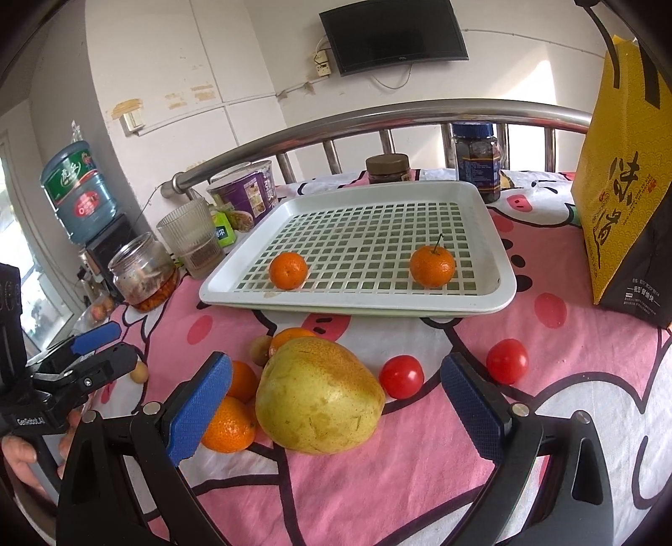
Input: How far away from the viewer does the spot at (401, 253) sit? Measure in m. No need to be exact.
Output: 0.26 m
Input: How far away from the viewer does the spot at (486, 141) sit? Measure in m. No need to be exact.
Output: 0.27 m
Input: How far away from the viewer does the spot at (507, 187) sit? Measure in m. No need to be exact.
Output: 0.35 m
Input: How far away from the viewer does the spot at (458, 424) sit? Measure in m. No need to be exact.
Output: 0.13 m
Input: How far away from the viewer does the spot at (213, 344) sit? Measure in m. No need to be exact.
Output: 0.25 m
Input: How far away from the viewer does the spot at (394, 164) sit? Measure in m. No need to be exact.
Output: 0.35 m
